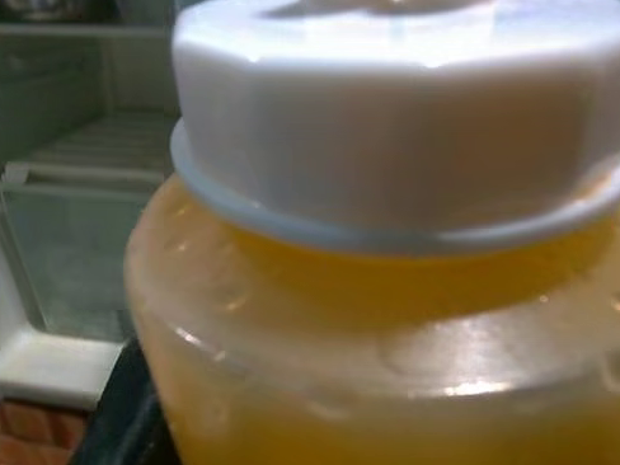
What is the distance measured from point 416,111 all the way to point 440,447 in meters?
0.071

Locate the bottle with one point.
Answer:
(414,322)

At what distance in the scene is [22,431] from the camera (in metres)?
0.692

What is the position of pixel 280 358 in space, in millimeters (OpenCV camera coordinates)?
(-3, 15, 61)

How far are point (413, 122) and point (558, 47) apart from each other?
42 millimetres

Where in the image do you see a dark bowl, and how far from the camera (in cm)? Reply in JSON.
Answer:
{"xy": [41, 3], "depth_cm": 51.8}

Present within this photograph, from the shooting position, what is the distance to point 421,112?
0.106 metres

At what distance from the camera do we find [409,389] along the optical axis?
0.056 m

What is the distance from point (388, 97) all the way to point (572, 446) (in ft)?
0.240

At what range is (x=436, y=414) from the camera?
55 millimetres

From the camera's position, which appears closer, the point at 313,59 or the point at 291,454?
the point at 291,454

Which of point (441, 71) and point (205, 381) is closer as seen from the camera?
point (205, 381)

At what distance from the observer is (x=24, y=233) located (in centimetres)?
62.3

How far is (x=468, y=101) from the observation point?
10.7 cm

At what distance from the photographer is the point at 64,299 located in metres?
0.658

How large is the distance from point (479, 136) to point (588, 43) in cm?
3.8

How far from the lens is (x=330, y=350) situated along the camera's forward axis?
6.3cm

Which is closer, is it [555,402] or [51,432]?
[555,402]

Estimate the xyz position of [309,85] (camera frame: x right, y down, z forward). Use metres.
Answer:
(0.000, -0.031, 0.108)
